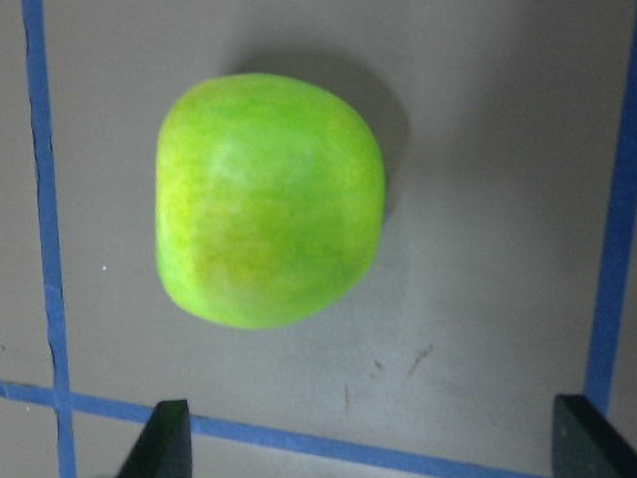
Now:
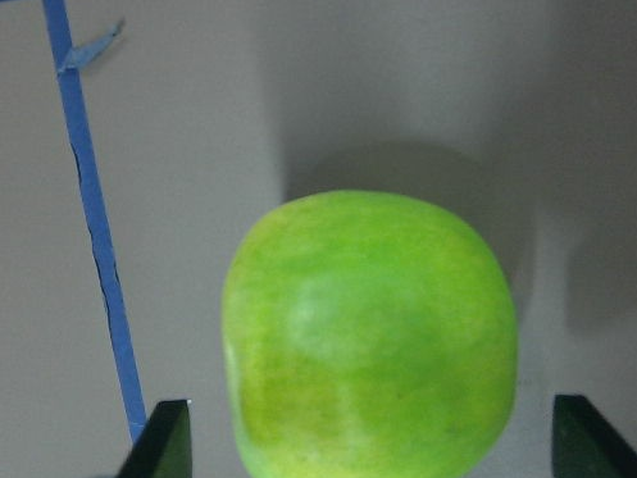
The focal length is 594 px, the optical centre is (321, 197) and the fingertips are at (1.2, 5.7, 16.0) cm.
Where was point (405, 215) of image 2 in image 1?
[311, 92]
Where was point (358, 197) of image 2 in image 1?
[276, 77]
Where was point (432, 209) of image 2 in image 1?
[334, 97]
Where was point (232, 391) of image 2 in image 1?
[160, 207]
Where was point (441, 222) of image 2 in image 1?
[340, 104]
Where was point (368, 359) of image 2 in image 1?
[271, 183]
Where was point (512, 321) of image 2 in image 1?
[381, 181]
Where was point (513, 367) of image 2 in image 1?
[378, 218]
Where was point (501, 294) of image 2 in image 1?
[376, 160]
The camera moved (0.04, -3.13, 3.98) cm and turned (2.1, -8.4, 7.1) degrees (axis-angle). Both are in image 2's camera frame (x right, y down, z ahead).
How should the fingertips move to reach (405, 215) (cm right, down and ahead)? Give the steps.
In image 1: (311, 92)
Lens distortion: small
With the camera's turn undone = (311, 92) rotated by (-2.1, 8.4, -7.1) degrees = (386, 110)
Disparity in y = 110 − 215 = -105 px
Pixels from centre = 110 − 197 = -87 px
Depth = (focal length × move down − pixels from centre × move ahead) ÷ disparity = (594 × (-3.13) − (-87) × 3.98) ÷ (-105) = (-1859.22 − (-346.26)) ÷ (-105) = -1512.96 ÷ (-105) = 14.4 cm
Right of the camera = (x − centre x) × depth ÷ focal length = (405 − 321) × 14.4 ÷ 594 = 2.0 cm
Down from the camera = (y − centre y) × depth ÷ focal length = (215 − 197) × 14.4 ÷ 594 = 0.4 cm
Offset = (right, down, depth) − fingertips = (2.0, 0.4, 14.4) − (1.2, 5.7, 16.0) = (0.8, -5.3, -1.6) cm
Between the fingers? no
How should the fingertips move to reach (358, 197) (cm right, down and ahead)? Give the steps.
In image 1: (276, 77)
Lens distortion: small
With the camera's turn undone = (276, 77) rotated by (-2.1, 8.4, -7.1) degrees = (350, 101)
Disparity in y = 101 − 197 = -96 px
Pixels from centre = 101 − 197 = -96 px
Depth = (focal length × move down − pixels from centre × move ahead) ÷ disparity = (594 × (-3.13) − (-96) × 3.98) ÷ (-96) = (-1859.22 − (-382.08)) ÷ (-96) = -1477.14 ÷ (-96) = 15.4 cm
Right of the camera = (x − centre x) × depth ÷ focal length = (358 − 321) × 15.4 ÷ 594 = 1.0 cm
Down from the camera = (y − centre y) × depth ÷ focal length = (197 − 197) × 15.4 ÷ 594 = 0.0 cm
Offset = (right, down, depth) − fingertips = (1.0, 0.0, 15.4) − (1.2, 5.7, 16.0) = (-0.2, -5.7, -0.6) cm
Between the fingers? no
